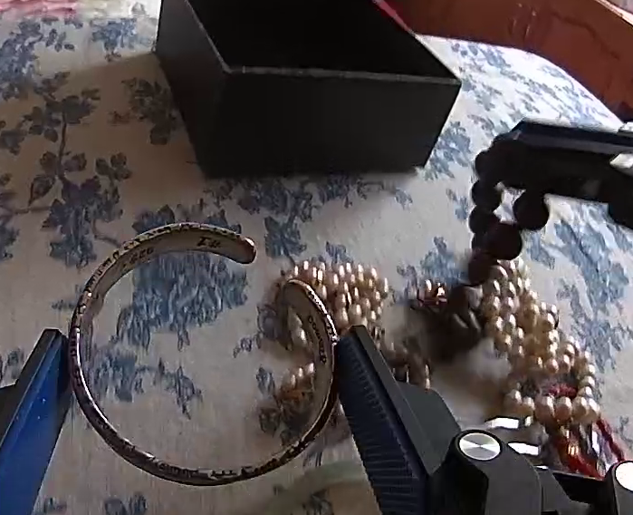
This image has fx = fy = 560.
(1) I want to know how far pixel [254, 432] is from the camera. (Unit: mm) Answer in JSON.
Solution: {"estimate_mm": 172}
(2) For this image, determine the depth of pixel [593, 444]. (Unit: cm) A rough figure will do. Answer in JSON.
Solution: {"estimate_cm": 19}
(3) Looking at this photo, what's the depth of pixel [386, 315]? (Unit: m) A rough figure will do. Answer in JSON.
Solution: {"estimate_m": 0.22}
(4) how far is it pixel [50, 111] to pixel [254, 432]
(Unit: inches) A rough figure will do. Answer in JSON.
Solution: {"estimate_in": 7}
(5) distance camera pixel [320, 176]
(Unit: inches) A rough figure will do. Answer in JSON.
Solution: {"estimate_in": 11}
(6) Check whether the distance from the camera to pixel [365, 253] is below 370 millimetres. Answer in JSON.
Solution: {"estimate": true}
